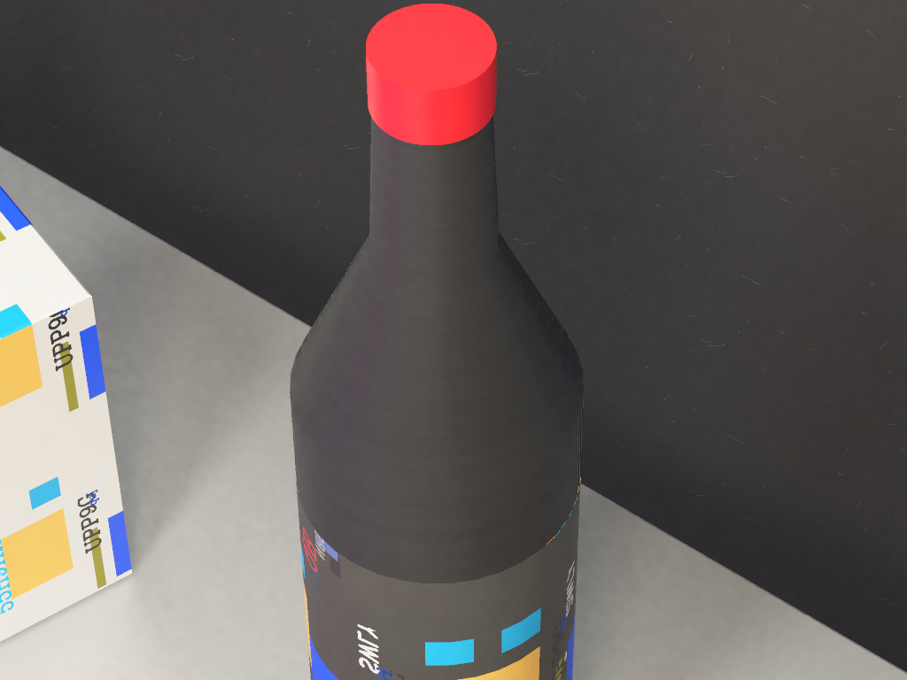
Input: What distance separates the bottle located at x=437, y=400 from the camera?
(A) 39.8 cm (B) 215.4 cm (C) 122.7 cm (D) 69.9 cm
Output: (D) 69.9 cm
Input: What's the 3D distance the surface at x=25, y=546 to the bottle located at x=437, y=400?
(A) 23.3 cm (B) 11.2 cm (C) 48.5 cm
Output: (A) 23.3 cm
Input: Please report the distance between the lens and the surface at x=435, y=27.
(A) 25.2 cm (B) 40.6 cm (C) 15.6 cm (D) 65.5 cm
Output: (D) 65.5 cm
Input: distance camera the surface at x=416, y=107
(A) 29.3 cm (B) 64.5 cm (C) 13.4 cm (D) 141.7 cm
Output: (B) 64.5 cm
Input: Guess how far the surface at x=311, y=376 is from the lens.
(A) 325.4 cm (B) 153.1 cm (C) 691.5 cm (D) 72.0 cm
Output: (D) 72.0 cm
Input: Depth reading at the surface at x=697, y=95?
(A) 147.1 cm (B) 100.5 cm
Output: (B) 100.5 cm
